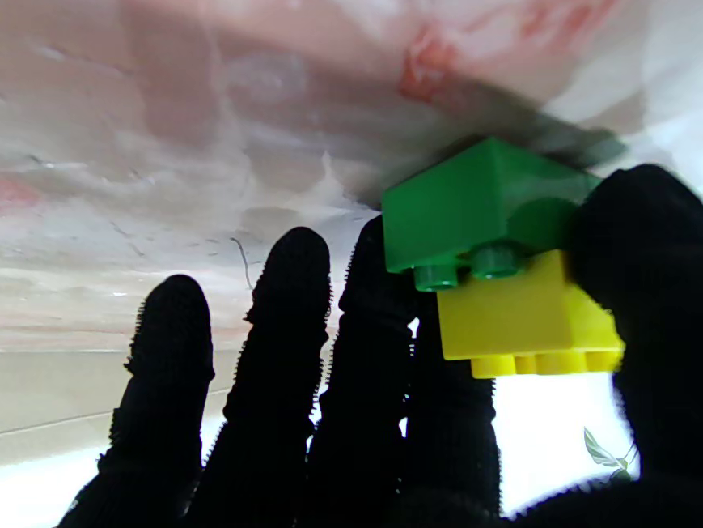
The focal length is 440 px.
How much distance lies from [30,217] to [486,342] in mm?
113

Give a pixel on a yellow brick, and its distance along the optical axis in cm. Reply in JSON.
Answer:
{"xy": [523, 322], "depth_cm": 8.3}

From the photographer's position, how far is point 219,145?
8.4 centimetres

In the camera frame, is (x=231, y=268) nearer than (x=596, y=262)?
No

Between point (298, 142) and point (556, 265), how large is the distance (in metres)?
0.05

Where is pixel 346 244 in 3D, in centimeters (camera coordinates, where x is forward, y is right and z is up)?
(13.9, -0.2, 0.6)

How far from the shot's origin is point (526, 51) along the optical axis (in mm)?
65

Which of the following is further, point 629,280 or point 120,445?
point 120,445

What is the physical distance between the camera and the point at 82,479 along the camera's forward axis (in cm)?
36.5

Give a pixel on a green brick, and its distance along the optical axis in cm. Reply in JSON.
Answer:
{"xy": [484, 201], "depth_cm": 7.7}

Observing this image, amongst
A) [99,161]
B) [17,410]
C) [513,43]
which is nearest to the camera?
[513,43]

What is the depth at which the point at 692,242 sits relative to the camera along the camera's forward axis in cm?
6.7

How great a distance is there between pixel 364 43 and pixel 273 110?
20 millimetres

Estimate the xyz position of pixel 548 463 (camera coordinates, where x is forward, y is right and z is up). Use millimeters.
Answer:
(698, 311, -314)

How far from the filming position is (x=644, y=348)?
0.06 m

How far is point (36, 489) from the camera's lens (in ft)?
1.14

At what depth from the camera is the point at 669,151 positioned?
9.7 centimetres

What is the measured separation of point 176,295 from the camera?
11.1 cm
